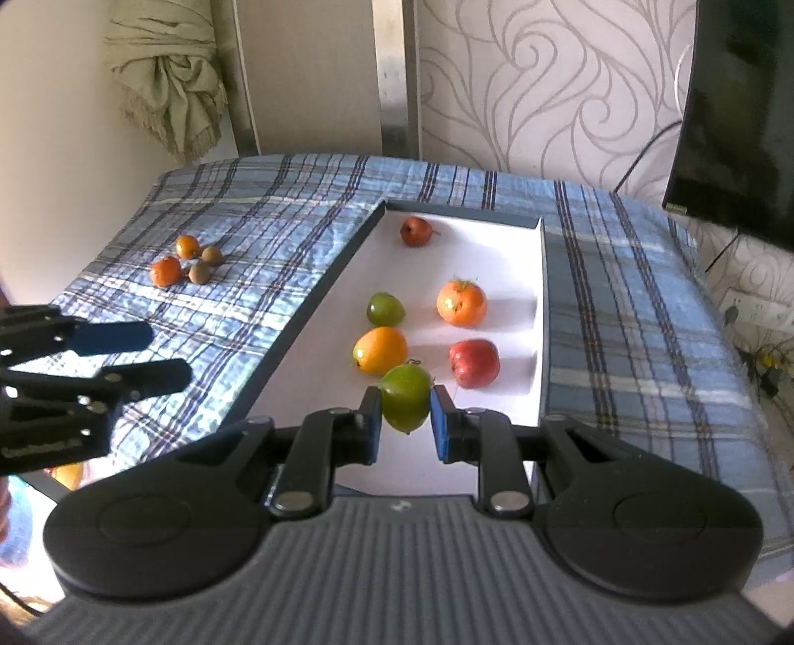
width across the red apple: 0.033 meters.
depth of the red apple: 0.234 meters.
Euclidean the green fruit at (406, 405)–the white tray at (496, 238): 0.283 meters.
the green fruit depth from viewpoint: 0.134 meters.
